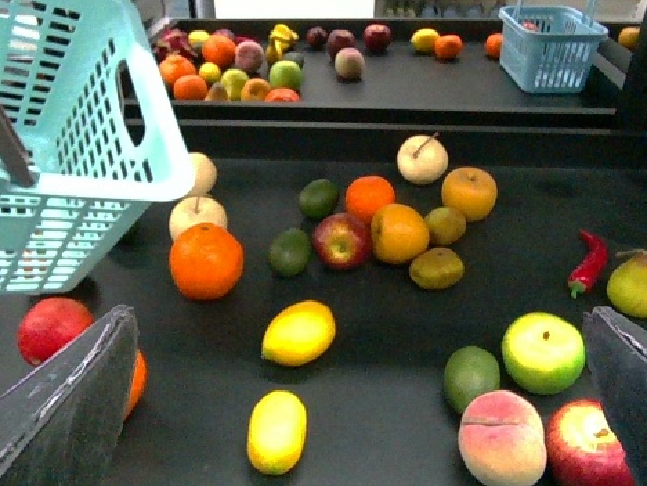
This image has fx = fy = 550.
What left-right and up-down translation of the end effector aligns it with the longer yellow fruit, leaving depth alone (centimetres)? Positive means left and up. [3.9, -36.5]
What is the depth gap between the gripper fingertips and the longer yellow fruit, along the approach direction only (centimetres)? 25.7
